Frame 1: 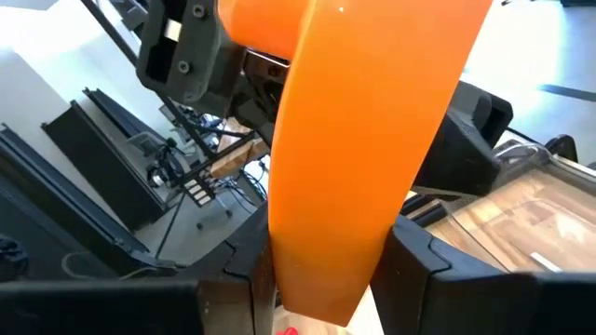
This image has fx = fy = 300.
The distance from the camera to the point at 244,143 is 164cm.
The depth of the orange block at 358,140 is 8cm.
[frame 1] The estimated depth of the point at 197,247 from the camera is 269cm.
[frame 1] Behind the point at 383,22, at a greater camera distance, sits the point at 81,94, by 338cm.
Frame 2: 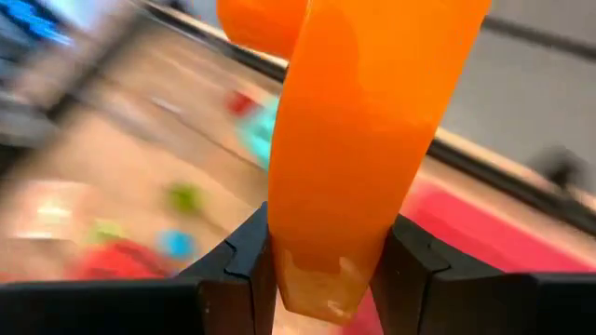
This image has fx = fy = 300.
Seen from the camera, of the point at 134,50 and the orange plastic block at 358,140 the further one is the point at 134,50.
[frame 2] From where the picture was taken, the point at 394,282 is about 8cm away.
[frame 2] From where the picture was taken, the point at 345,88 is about 7cm away.
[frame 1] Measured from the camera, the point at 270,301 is 8cm away.
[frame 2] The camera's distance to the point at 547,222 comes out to 33cm.
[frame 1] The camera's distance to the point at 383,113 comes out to 7cm.
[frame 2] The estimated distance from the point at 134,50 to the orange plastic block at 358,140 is 63cm.
